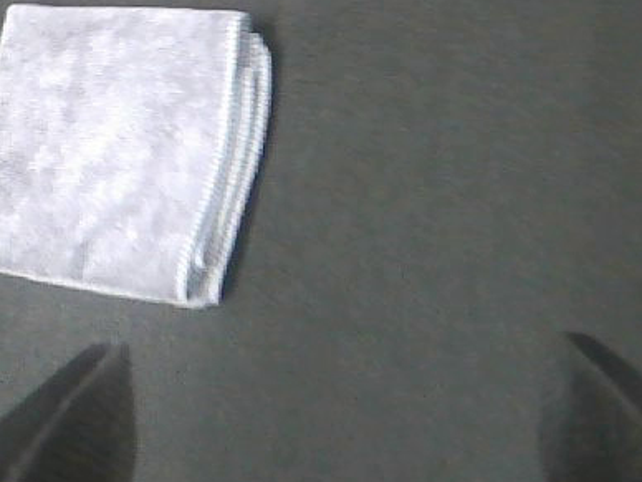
Looking at the image, does the grey towel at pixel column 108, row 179 sit to the right of the end effector? Reply YES or NO.
=> NO.
find the forward offset of the grey towel from the fingertips along the approach axis
Round it. Reply in plain English.
=> 33 cm forward.
